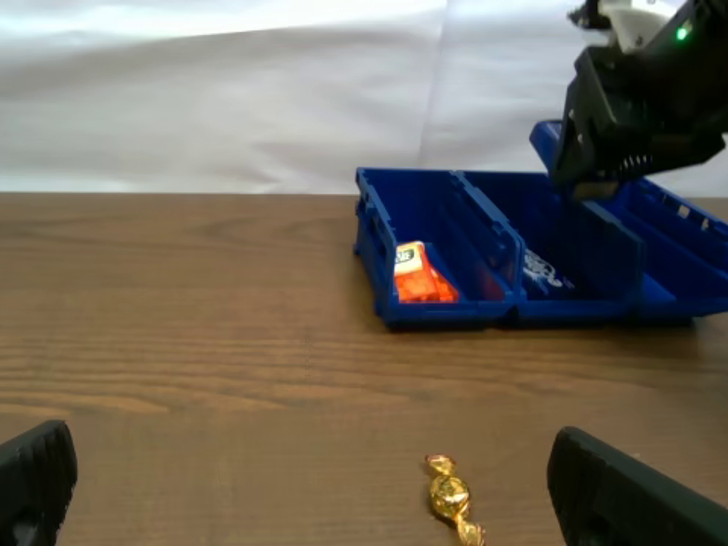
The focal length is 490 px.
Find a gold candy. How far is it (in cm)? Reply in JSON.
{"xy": [449, 487], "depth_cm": 26.3}
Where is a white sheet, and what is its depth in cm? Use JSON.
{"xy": [34, 96], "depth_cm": 51.9}
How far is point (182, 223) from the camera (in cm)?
52.4
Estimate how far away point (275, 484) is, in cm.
26.9
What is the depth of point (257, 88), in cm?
52.9
